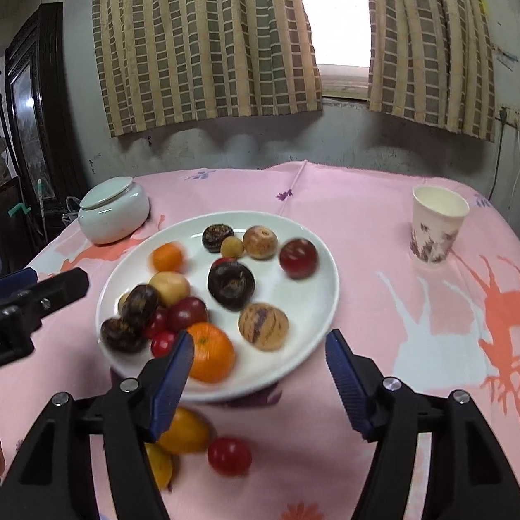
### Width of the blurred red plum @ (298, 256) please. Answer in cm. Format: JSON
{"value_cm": 4.0}

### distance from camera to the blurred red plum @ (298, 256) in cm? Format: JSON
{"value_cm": 25.3}

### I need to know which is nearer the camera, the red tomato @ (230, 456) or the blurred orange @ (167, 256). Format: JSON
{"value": "red tomato"}

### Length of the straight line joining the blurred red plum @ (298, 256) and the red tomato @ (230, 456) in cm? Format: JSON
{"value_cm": 18.9}

